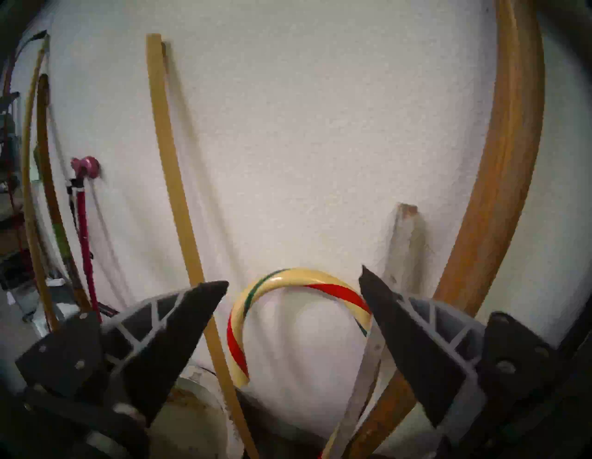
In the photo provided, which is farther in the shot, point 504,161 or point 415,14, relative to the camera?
point 415,14

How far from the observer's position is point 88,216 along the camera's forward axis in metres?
0.481

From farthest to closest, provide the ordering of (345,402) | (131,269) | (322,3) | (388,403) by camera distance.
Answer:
(131,269) > (345,402) > (388,403) > (322,3)

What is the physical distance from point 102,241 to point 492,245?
2.298 feet

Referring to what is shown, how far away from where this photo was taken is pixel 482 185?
0.125m

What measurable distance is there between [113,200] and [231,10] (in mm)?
397

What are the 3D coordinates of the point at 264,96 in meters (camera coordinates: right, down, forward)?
(-0.029, -0.134, 0.225)

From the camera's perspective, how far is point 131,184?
363 mm

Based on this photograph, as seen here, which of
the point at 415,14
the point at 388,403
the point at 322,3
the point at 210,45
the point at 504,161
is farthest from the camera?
the point at 210,45

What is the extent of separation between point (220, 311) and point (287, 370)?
0.163m

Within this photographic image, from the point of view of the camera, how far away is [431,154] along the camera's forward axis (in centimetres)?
18.8

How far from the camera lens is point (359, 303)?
0.831 feet

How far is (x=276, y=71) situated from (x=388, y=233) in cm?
19.9

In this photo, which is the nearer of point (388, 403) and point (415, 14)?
point (415, 14)

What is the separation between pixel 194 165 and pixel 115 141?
190mm

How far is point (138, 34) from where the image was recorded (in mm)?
248

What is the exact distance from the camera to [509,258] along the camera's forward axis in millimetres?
188

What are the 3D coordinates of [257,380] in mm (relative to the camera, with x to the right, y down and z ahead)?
(-74, 331, 446)

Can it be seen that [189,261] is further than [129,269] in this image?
No

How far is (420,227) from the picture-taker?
21.5 cm

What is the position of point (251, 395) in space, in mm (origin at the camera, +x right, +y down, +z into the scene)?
(-99, 404, 488)

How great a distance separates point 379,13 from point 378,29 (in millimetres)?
15

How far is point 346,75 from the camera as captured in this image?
0.190 metres
